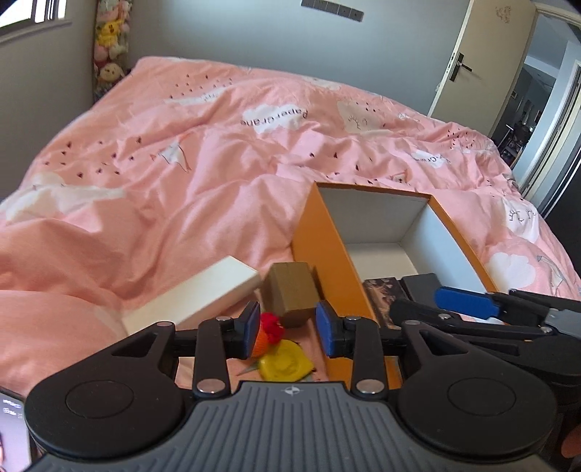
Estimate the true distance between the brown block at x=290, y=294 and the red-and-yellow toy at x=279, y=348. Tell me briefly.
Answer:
It's about 6.1 cm.
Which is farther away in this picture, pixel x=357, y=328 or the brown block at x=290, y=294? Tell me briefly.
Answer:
The brown block at x=290, y=294 sits farther back.
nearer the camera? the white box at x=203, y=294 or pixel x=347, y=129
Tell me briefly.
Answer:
the white box at x=203, y=294
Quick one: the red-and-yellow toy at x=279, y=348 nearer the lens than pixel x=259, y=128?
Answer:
yes
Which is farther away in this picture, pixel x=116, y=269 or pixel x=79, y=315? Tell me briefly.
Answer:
I think pixel x=116, y=269.
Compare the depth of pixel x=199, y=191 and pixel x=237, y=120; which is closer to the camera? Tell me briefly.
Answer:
Looks like pixel x=199, y=191.
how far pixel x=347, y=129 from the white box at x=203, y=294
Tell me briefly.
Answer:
I get 70.4 cm.
